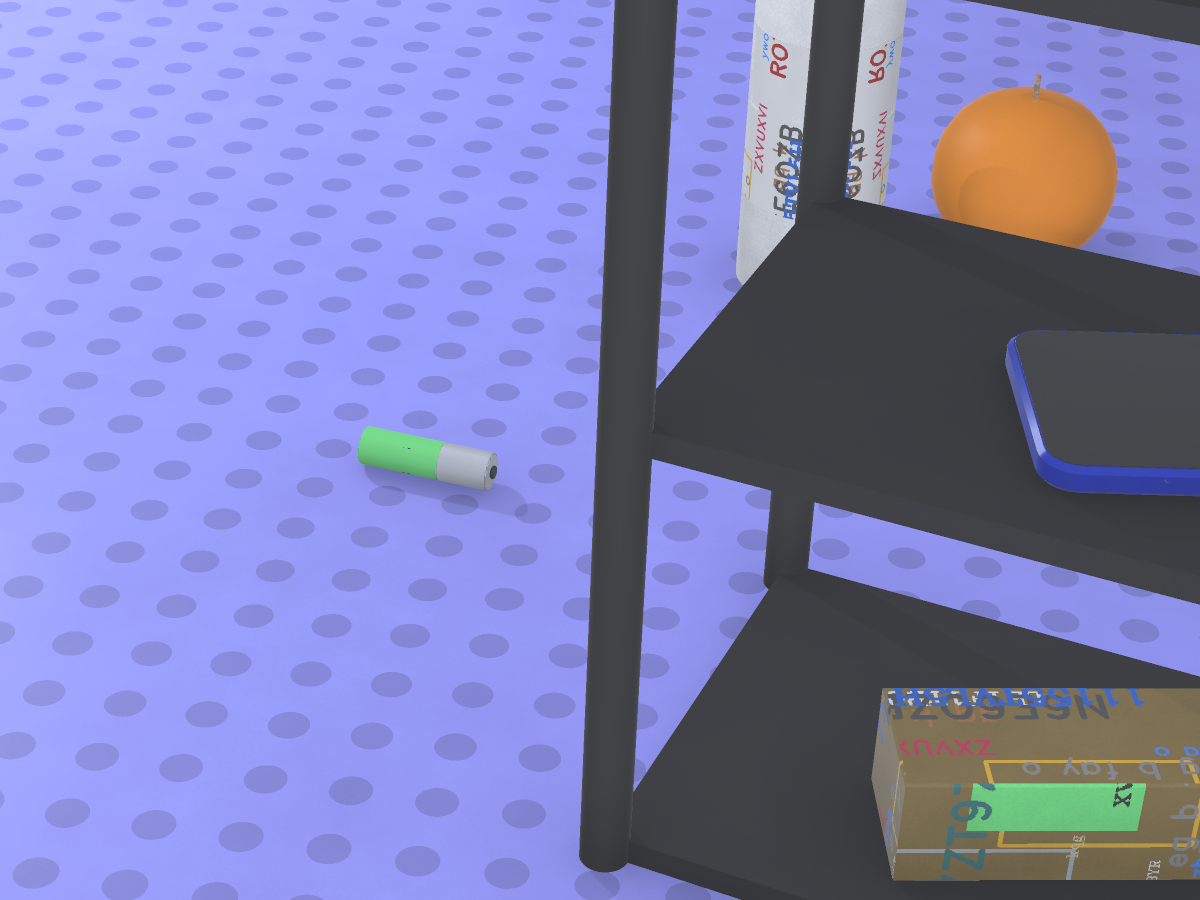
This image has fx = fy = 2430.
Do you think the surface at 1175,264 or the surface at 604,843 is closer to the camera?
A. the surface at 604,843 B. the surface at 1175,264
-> A
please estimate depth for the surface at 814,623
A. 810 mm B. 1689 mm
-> A
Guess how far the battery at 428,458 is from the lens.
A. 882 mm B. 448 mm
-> A
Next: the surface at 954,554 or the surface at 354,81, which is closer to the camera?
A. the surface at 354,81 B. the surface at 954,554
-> B
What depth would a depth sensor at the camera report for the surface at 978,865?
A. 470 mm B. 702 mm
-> B
